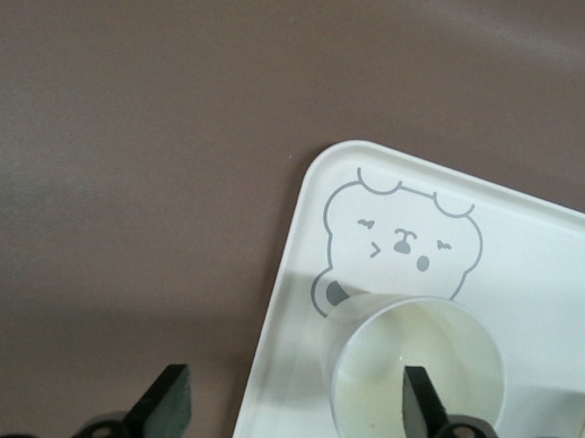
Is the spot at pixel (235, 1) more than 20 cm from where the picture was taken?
yes
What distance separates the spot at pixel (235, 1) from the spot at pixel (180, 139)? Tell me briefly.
Close to 8.5 cm.
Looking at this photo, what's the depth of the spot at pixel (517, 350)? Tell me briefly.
26.1 cm or so.
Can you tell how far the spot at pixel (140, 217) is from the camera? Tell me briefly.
Its depth is about 24.2 cm.
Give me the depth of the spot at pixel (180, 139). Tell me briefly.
About 24.5 cm from the camera.
